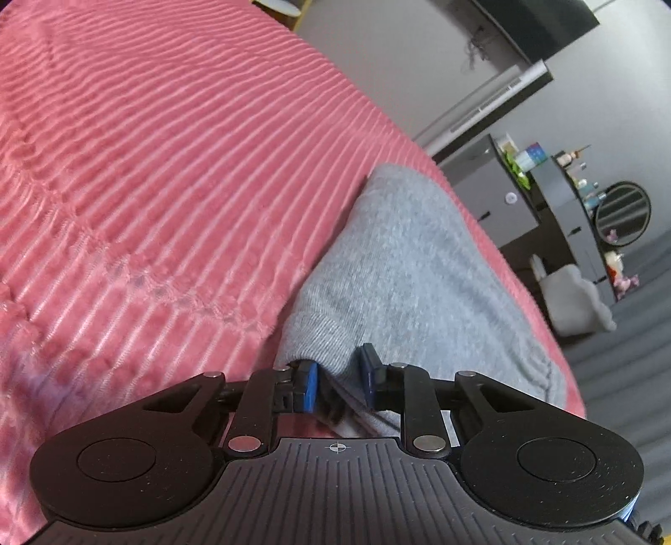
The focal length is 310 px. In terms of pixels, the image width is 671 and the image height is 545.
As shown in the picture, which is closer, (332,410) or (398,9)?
(332,410)

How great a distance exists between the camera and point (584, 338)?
4.402 ft

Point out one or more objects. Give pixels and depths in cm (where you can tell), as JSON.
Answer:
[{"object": "grey cabinet", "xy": [498, 201], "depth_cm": 123.7}, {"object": "pale chair", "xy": [575, 302], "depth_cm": 113.1}, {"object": "pink ribbed bedspread", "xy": [167, 176]}, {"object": "round mirror", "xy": [622, 212]}]

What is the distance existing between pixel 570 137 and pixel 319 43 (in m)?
1.47

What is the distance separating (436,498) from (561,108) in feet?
5.95

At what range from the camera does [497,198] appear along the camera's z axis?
123.3cm

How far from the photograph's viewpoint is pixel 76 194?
0.12 metres

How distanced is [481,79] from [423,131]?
1.517 ft

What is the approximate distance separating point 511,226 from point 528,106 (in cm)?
66.6

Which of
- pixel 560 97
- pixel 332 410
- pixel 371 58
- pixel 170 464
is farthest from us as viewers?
pixel 371 58

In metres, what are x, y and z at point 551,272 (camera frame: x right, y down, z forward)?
(1.115, -0.012, 1.352)

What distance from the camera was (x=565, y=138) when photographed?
1213mm

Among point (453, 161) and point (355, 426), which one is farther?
point (453, 161)

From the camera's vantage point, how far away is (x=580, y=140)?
3.862 feet

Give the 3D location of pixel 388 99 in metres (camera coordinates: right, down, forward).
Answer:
(0.286, -0.977, 1.526)

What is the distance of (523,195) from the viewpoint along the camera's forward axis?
46.61 inches

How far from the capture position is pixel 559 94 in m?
1.09

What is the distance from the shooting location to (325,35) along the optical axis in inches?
53.56
